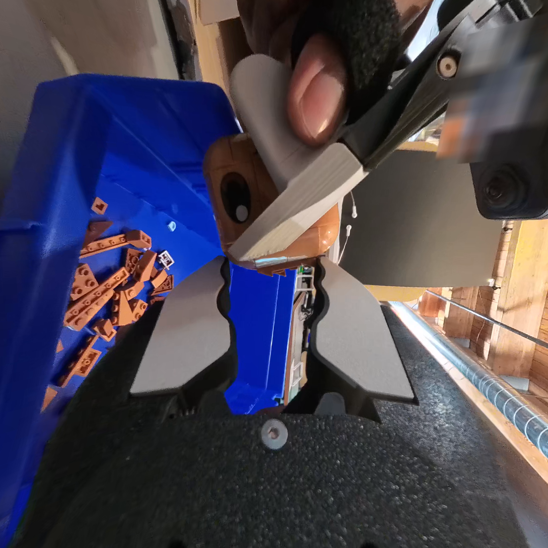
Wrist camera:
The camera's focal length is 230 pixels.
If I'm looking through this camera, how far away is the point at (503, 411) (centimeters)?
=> About 209.5 centimeters from the camera.
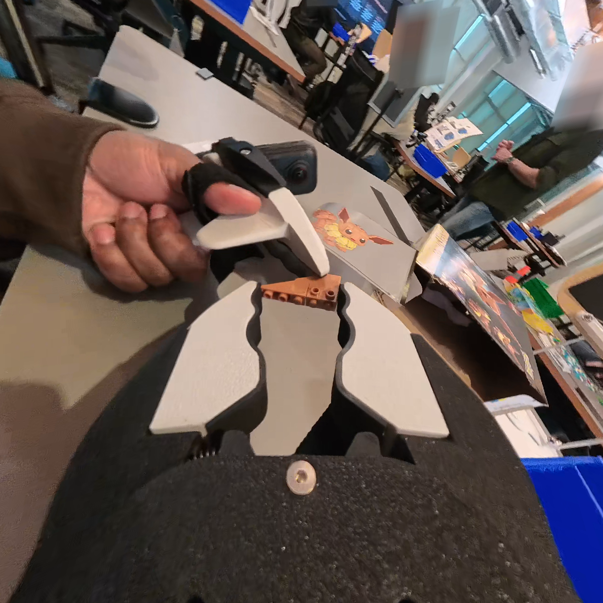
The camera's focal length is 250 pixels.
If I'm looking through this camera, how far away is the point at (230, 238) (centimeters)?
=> About 13.3 centimeters from the camera.
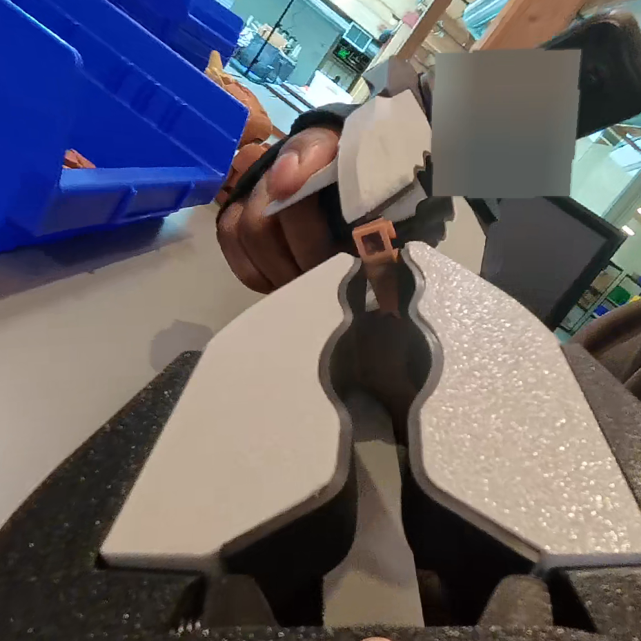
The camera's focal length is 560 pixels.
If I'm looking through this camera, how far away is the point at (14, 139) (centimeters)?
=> About 23.4 centimeters from the camera.
